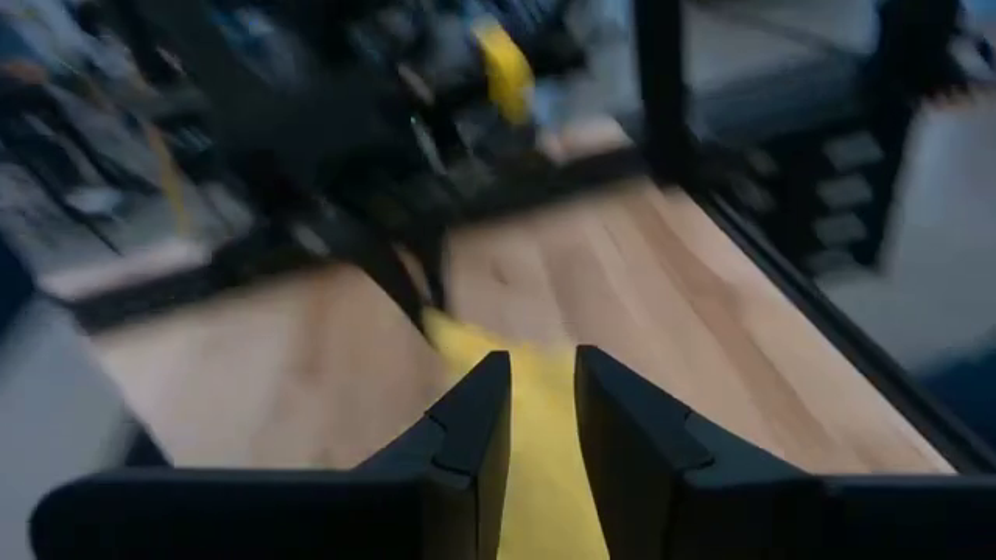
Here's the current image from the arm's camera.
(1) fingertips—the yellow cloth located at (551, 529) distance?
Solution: 161 millimetres
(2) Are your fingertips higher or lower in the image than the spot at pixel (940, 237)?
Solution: lower
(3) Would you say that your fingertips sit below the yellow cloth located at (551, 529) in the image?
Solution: no
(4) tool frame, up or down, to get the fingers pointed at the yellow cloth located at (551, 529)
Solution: down
